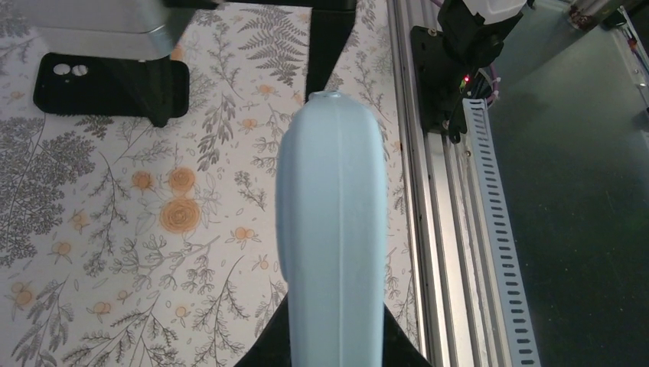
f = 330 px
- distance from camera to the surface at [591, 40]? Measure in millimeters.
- It's about 684 millimeters away.
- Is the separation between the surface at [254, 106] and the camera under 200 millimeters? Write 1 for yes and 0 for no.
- 0
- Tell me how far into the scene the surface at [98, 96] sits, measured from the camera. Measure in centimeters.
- I'd estimate 36.8 centimeters.
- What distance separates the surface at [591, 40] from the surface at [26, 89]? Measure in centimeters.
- Just about 95.9 centimeters.
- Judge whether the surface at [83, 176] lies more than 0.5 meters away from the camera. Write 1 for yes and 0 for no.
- 0
